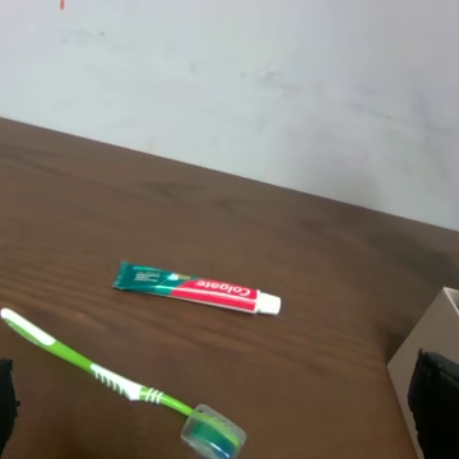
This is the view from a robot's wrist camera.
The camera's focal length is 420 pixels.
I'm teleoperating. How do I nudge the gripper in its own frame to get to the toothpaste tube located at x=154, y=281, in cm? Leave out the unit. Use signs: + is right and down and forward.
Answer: [-4.3, 12.7, 23.5]
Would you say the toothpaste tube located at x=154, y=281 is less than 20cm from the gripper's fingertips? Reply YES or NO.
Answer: NO
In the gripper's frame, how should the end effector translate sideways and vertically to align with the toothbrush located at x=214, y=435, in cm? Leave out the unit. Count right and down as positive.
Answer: [0.7, 15.1]
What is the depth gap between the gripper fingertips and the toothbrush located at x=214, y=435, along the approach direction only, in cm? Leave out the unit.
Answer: 10.0
